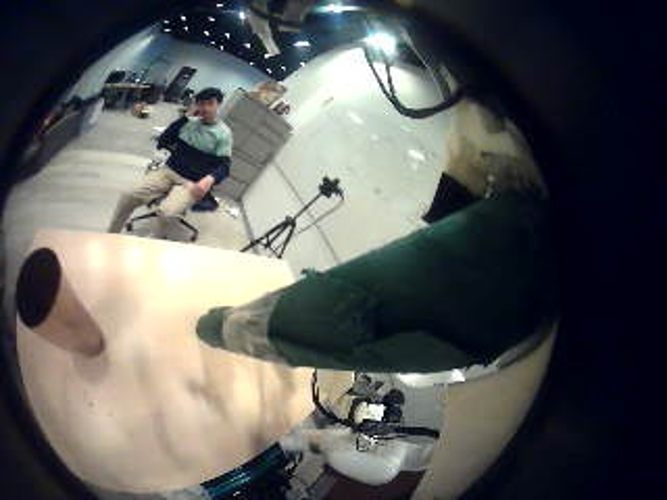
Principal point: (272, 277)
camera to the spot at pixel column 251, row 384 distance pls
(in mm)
434 millimetres
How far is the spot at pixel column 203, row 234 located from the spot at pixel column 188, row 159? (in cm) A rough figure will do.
80 centimetres
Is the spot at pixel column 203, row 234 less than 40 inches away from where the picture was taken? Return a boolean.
false
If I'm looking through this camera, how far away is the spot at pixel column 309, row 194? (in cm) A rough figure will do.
136 centimetres
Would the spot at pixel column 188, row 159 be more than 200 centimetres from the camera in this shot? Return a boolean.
false
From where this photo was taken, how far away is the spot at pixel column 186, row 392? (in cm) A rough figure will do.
30 centimetres
